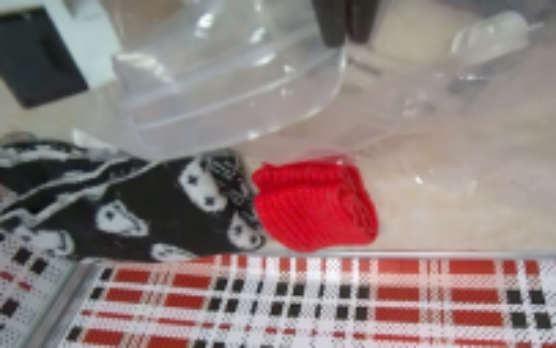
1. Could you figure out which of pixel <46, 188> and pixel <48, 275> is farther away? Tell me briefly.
My answer is pixel <48, 275>.
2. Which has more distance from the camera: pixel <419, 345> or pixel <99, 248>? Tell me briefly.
Pixel <99, 248> is more distant.
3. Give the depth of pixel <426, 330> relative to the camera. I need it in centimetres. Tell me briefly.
Approximately 42.5 centimetres.
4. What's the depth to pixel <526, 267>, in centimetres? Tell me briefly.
Around 42.6 centimetres.
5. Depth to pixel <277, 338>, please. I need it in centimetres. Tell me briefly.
About 50.1 centimetres from the camera.
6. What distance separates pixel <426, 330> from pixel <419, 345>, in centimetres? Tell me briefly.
About 2.3 centimetres.
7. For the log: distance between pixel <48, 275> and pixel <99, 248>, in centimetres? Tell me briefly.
It comes to 23.0 centimetres.
